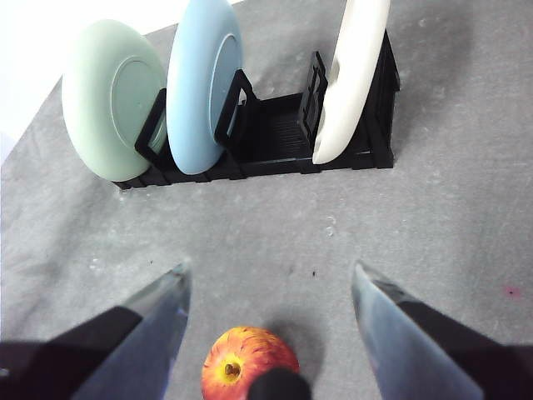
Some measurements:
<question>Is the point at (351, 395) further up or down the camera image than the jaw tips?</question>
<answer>Down.</answer>
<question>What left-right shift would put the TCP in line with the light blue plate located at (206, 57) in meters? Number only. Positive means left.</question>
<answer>+0.060</answer>
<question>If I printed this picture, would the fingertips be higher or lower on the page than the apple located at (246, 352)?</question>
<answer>Higher.</answer>
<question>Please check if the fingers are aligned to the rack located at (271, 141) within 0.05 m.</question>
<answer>Yes.</answer>
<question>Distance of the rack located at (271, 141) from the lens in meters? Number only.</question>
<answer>0.470</answer>
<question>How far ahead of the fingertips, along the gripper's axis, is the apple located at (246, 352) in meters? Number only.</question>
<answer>0.102</answer>
